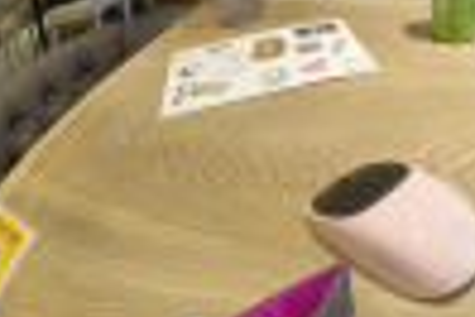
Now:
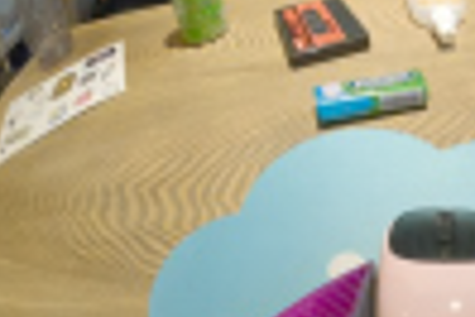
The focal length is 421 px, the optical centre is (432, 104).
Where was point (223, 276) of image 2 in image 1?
out of view
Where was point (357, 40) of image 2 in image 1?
out of view
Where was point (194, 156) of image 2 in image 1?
out of view
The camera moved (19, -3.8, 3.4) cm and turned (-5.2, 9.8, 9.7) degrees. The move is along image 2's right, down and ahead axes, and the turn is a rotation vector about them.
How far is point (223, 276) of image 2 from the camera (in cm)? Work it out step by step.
Same point in image 1: out of view, so can't triangulate
Estimated depth ≈ 19.6 cm
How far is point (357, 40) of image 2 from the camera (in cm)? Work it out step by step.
Same point in image 1: out of view, so can't triangulate
Estimated depth ≈ 38.1 cm
